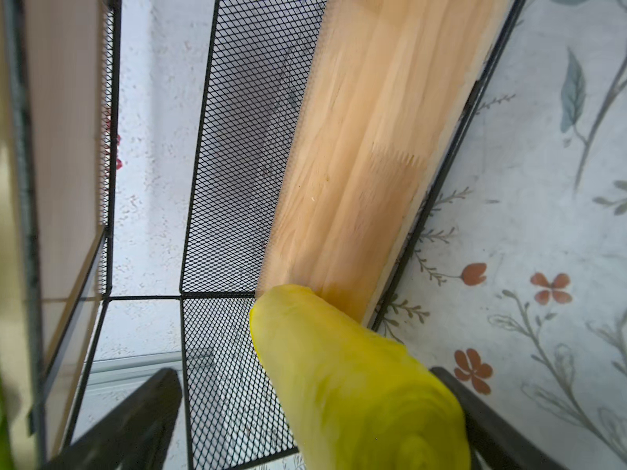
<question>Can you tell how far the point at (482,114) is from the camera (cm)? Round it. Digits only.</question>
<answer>12</answer>
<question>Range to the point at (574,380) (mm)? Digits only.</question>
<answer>88</answer>
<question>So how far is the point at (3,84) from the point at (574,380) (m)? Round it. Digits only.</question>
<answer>0.18</answer>
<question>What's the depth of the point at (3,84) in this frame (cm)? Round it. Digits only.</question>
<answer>6</answer>
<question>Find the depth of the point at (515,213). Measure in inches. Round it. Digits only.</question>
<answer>4</answer>
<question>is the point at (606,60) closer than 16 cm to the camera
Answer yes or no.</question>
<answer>yes</answer>
